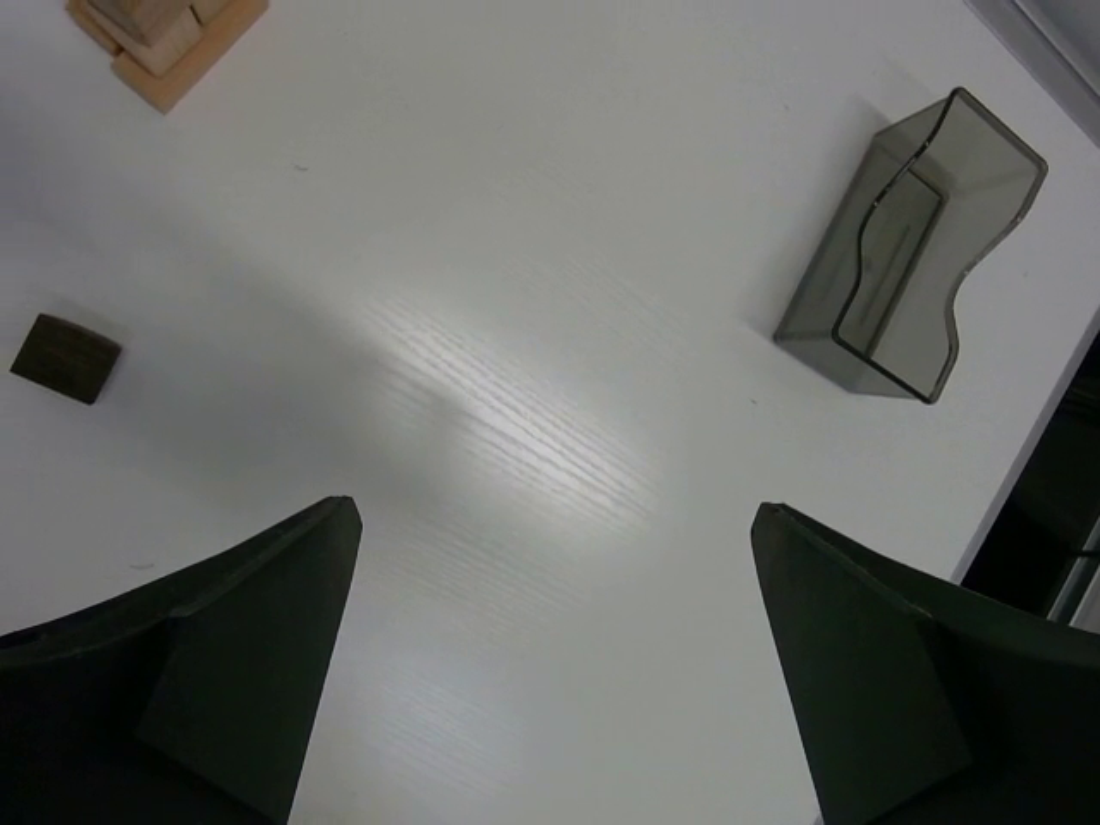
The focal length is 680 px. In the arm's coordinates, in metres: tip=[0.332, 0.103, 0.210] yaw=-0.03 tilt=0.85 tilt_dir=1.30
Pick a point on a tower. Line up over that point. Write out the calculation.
Tower: at (164, 35)
Spot straight below the gripper: (443, 447)
Gap right in the picture ≈ -0.120 m
Gap up in the picture ≈ 0.180 m
Picture right, in the arm's axes = (cos(yaw), sin(yaw)) = (cos(-0.03), sin(-0.03)) = (1.000, -0.030)
Picture up, in the arm's axes = (-sin(yaw), cos(yaw)) = (0.030, 1.000)
Move = gap right × picture right + gap up × picture up = -0.120 × (1.000, -0.030) + 0.180 × (0.030, 1.000) = (-0.115, 0.184) m
Goal = tip + move = (0.332, 0.103) + (-0.115, 0.184) = (0.217, 0.287) m
Distance to move = √((-0.115)² + 0.184²) = 0.217 m
Lined up before the move (within 0.02 m)? 0.217 ≥ 0.02, so no
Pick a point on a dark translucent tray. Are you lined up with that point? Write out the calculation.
Dark translucent tray: at (910, 251)
Spot straight below the gripper: (443, 447)
Gap right in the picture ≈ 0.306 m
Gap up in the picture ≈ 0.123 m
Picture right, in the arm's axes = (cos(yaw), sin(yaw)) = (cos(-0.03), sin(-0.03)) = (1.000, -0.030)
Picture up, in the arm's axes = (-sin(yaw), cos(yaw)) = (0.030, 1.000)
Move = gap right × picture right + gap up × picture up = 0.306 × (1.000, -0.030) + 0.123 × (0.030, 1.000) = (0.310, 0.114) m
Goal = tip + move = (0.332, 0.103) + (0.310, 0.114) = (0.642, 0.217) m
Distance to move = √(0.310² + 0.114²) = 0.330 m
Lined up (within 0.02 m)? 0.330 ≥ 0.02, so no
